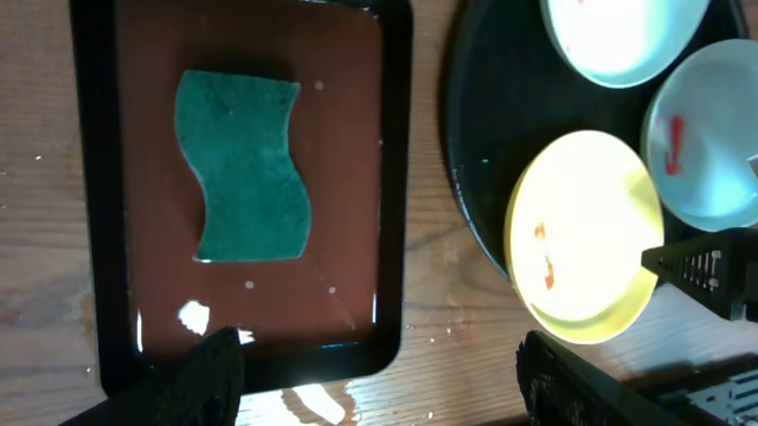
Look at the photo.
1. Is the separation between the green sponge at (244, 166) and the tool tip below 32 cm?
yes
